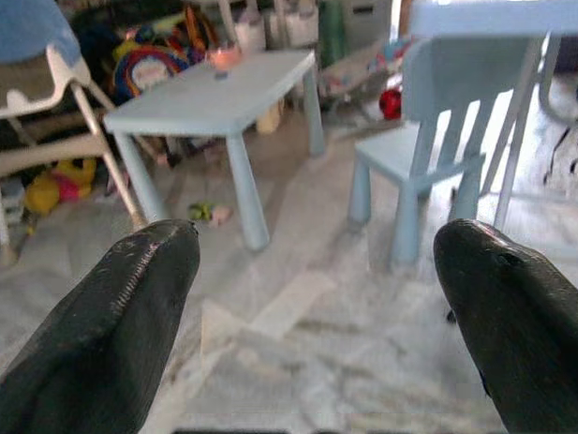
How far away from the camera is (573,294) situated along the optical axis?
2.50 inches

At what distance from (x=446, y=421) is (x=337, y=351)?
0.899 ft

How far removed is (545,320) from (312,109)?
163.1 centimetres

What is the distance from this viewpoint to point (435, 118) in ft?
2.862

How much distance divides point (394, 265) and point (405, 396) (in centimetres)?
39.9

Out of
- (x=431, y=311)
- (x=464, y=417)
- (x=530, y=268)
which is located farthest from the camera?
(x=431, y=311)

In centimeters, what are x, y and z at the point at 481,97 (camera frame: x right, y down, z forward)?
(44.9, -27.9, 88.1)

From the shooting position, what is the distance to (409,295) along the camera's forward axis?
1.044m

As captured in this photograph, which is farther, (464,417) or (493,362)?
(464,417)

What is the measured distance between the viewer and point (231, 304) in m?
1.107

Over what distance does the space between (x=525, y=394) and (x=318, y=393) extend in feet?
2.887

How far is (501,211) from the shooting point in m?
0.934

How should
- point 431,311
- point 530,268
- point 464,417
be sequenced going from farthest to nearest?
1. point 431,311
2. point 464,417
3. point 530,268

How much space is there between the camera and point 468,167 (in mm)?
1047

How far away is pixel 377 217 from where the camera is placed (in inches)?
52.75

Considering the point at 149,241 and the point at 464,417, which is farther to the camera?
the point at 464,417

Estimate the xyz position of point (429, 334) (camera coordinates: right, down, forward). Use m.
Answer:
(0.350, 0.292, 0.944)

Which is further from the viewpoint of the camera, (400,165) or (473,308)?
(400,165)

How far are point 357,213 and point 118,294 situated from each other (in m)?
1.282

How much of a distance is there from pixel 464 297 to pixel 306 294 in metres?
1.032

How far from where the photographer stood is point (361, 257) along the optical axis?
1191 millimetres

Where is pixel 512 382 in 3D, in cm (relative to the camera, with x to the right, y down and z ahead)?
(4.2, 3.1, 7.1)

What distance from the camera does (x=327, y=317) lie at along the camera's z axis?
3.366 feet
